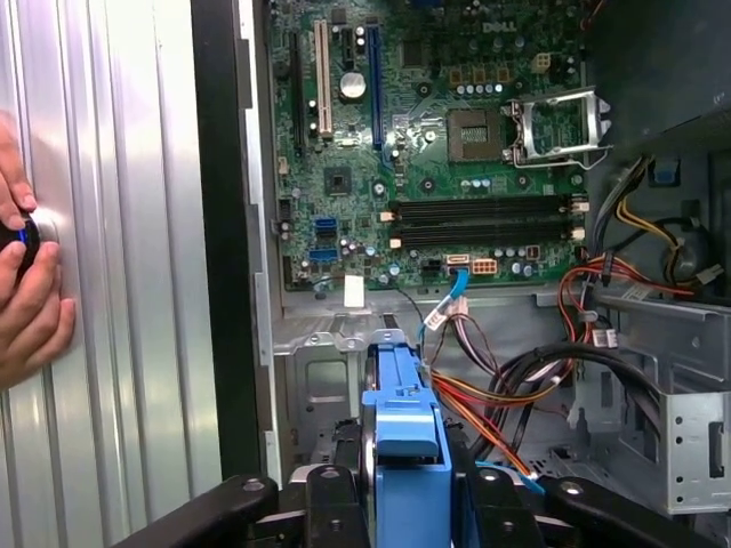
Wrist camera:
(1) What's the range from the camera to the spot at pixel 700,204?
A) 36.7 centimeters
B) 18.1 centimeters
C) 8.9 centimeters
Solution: A
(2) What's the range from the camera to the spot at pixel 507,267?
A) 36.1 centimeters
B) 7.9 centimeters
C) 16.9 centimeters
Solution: A
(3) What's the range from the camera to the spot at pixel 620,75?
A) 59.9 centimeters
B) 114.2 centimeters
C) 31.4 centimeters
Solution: C
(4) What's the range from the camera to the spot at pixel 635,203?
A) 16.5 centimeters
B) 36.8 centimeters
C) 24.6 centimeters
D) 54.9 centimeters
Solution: B
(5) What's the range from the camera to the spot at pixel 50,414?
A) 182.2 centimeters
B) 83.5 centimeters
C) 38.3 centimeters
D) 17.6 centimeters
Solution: C
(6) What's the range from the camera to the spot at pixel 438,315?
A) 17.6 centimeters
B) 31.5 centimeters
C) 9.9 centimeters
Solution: B
